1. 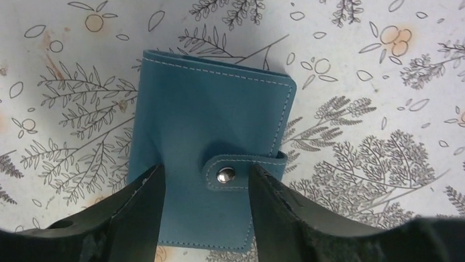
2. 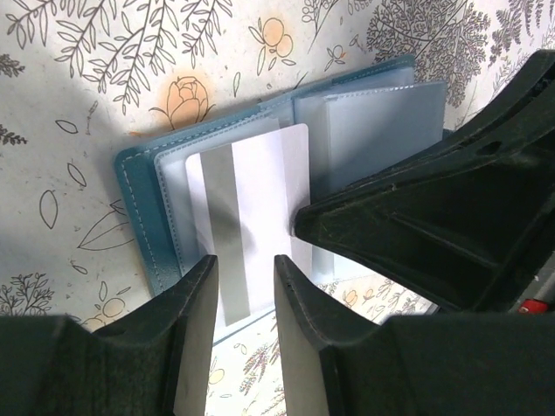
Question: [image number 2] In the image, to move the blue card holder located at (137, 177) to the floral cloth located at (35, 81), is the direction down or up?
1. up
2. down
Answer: 1

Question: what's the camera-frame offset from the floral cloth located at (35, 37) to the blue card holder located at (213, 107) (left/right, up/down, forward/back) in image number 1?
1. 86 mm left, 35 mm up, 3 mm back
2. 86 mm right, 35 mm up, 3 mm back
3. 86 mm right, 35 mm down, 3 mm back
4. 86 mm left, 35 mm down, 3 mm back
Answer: 3

